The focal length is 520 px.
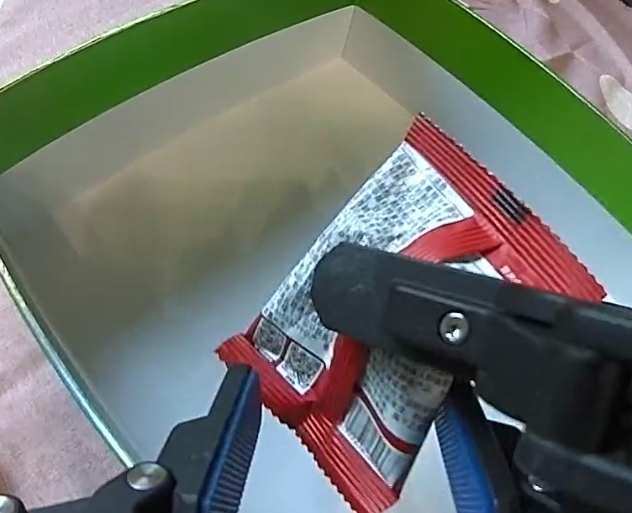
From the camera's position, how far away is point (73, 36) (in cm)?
24.5

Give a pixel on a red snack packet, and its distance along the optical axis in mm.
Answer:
[403, 206], 119 mm

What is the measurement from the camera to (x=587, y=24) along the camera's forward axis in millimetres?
413

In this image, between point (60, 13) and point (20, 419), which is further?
point (60, 13)

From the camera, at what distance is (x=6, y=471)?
143mm

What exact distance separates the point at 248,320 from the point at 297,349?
0.071 meters

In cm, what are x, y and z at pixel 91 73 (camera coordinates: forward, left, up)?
(16.2, 8.0, 6.4)

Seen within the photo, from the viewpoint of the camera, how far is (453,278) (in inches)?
3.22

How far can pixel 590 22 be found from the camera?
0.417 metres

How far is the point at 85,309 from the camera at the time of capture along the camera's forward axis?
177mm

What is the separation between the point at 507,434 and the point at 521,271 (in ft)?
0.113

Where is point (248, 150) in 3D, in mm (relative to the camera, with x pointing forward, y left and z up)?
(227, 31, 47)

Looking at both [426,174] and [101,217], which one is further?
[101,217]

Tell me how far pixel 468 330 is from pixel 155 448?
0.414 feet

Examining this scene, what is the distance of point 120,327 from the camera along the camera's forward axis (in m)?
0.176

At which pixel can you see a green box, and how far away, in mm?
(218,11), 185 mm

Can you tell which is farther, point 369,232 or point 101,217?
point 101,217

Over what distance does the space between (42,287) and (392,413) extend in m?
0.143

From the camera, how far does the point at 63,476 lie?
14.7 cm
